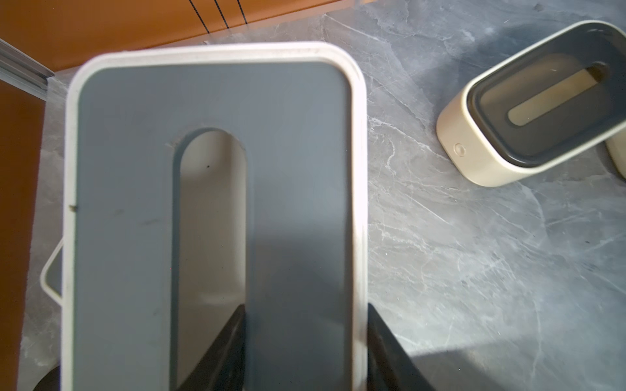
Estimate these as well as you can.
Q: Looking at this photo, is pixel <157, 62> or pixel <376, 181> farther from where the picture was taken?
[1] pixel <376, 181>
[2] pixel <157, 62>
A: 1
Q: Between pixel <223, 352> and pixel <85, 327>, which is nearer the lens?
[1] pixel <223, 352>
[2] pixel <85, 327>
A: 1
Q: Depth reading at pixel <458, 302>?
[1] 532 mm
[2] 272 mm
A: 2
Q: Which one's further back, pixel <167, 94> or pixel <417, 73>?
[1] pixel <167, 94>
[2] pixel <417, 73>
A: 2
